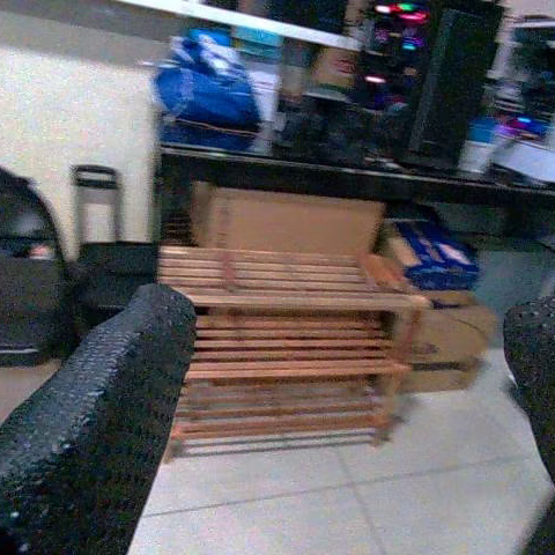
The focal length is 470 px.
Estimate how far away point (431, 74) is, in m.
1.068
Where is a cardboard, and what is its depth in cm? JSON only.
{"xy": [248, 220], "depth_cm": 110.4}
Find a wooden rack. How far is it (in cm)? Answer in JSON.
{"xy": [294, 355], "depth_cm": 108.6}
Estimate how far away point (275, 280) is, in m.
1.015
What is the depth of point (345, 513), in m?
1.004
